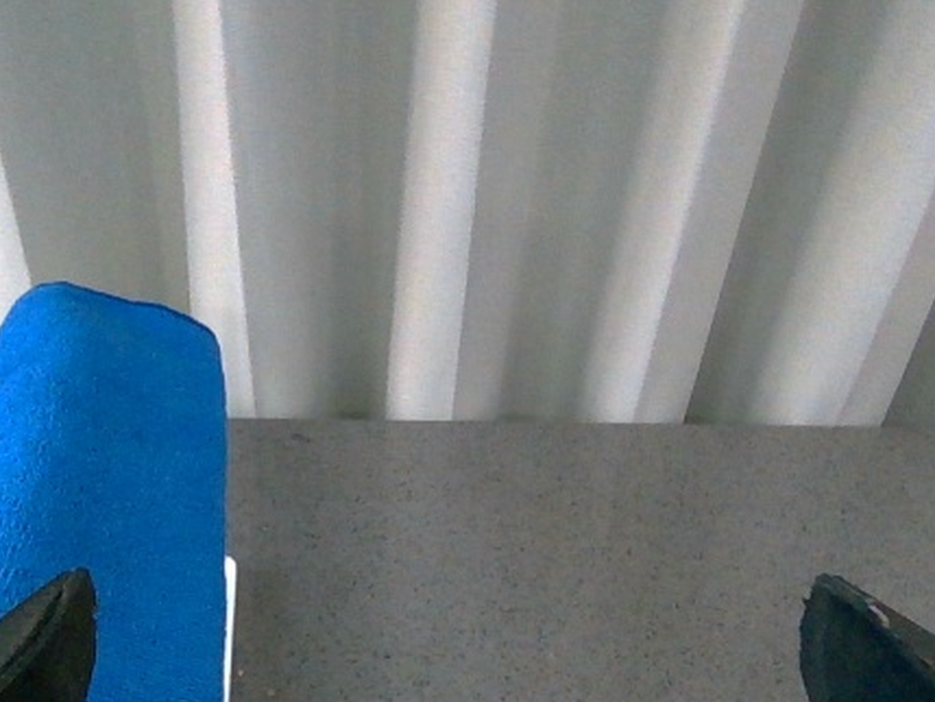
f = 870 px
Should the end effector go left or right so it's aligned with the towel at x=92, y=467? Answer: Left
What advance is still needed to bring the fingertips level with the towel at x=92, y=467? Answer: About 190 mm
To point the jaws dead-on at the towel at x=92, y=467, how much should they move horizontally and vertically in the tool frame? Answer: Left: 106 mm; down: 102 mm
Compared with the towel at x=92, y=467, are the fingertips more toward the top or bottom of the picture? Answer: Bottom
